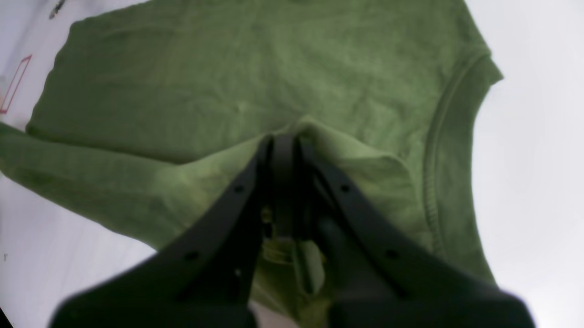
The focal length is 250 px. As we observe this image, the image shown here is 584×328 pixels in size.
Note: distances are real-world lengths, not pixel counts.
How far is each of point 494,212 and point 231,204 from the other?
0.547 ft

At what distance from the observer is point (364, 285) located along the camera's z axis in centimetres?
6.0

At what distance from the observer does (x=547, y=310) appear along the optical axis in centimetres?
13.5

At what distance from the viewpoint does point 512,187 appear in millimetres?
157

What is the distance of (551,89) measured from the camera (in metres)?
0.16

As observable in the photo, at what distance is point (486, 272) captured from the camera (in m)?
0.15

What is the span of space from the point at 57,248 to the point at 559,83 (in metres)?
0.55

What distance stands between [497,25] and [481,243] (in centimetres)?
15.9

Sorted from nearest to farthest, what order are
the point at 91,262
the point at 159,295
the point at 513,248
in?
the point at 159,295 < the point at 513,248 < the point at 91,262

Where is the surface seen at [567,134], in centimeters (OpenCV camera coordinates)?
(17.1, -1.9, 15.3)

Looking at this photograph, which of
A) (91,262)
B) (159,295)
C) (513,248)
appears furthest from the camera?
(91,262)

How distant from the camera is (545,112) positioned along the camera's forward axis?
160 millimetres

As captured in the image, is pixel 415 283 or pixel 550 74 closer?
pixel 415 283

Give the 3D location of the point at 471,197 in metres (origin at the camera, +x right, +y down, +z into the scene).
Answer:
(0.110, 0.021, 0.153)

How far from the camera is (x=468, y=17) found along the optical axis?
190 millimetres

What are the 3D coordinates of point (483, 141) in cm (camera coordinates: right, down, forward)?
(12.6, -1.5, 16.4)

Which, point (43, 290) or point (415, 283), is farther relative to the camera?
point (43, 290)

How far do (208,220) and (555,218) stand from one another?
0.19 m

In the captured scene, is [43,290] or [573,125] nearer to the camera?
[573,125]

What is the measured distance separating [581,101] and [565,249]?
93 mm

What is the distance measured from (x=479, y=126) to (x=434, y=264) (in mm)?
150

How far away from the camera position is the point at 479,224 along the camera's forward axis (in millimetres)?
152

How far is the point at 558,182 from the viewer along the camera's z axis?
0.15m
